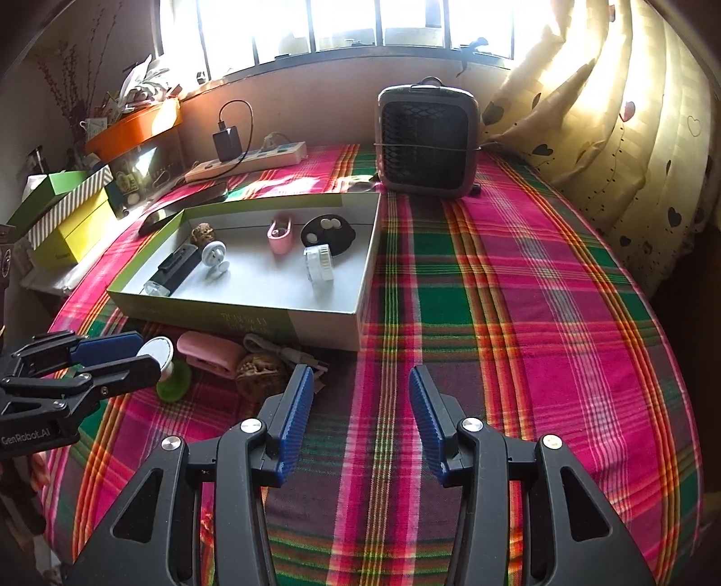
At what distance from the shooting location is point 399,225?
265mm

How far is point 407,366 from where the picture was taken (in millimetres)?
160

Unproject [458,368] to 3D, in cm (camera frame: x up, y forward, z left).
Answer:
(-3.9, 15.4, -6.0)

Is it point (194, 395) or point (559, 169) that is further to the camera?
point (559, 169)

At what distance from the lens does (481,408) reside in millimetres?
136

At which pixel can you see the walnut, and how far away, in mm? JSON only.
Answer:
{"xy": [262, 372], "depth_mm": 137}

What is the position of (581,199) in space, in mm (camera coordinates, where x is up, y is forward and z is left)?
(226, 430, -491)

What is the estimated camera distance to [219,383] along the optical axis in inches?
6.22

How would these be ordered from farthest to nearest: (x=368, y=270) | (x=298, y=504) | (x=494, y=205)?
(x=494, y=205) → (x=368, y=270) → (x=298, y=504)

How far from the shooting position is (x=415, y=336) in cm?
17.4

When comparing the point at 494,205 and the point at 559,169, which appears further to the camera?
the point at 559,169

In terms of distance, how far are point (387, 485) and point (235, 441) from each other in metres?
0.083

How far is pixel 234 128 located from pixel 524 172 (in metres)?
0.548

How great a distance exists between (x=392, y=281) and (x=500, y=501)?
0.175 meters

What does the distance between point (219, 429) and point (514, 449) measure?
150 mm

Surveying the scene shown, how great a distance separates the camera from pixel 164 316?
18.2cm

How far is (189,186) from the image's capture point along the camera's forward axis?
1.510 feet

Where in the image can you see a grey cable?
[282, 352]

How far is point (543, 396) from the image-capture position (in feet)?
0.437
